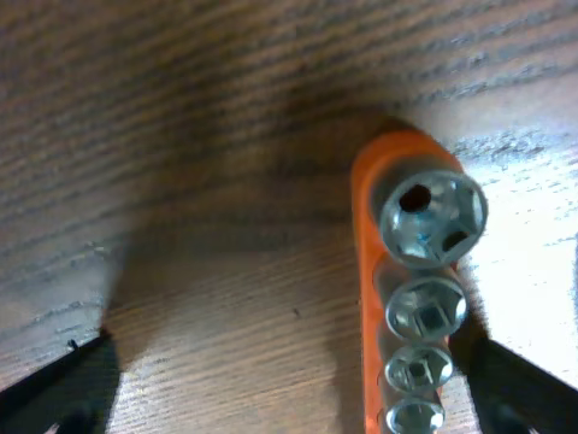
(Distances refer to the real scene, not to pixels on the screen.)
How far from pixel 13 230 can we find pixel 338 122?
0.072m

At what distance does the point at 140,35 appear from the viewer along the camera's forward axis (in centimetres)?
6.7

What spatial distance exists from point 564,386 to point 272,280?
58 millimetres

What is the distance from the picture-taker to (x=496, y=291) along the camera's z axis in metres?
0.088

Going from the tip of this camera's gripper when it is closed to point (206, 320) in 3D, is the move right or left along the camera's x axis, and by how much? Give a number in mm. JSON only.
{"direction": "left", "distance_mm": 20}

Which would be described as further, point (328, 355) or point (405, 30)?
point (328, 355)

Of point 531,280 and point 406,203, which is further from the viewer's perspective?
point 531,280

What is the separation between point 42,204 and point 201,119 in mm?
39

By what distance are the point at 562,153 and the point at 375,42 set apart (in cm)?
4.3

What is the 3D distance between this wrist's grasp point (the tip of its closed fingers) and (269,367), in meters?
0.008

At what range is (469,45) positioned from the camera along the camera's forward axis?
0.220 feet

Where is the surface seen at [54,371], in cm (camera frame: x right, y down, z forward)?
(-4.4, 2.9, 7.3)

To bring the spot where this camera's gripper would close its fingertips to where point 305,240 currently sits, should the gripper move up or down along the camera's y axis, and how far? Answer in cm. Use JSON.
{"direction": "up", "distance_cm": 3.0}

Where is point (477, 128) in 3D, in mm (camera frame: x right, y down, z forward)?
(36, -17, 73)

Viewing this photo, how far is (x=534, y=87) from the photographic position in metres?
0.070

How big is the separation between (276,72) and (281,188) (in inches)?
0.86

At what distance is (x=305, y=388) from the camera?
0.336 ft

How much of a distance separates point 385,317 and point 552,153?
0.046 m

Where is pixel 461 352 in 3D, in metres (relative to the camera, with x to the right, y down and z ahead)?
(0.043, 0.034, 0.096)

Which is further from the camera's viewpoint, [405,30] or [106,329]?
[106,329]

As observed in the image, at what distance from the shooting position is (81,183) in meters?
0.079

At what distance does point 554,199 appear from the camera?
0.079m

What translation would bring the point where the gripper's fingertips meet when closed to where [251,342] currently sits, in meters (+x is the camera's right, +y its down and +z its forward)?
(-0.010, -0.004, 0.001)

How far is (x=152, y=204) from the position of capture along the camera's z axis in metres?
0.080

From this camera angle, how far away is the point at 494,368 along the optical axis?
0.271 ft
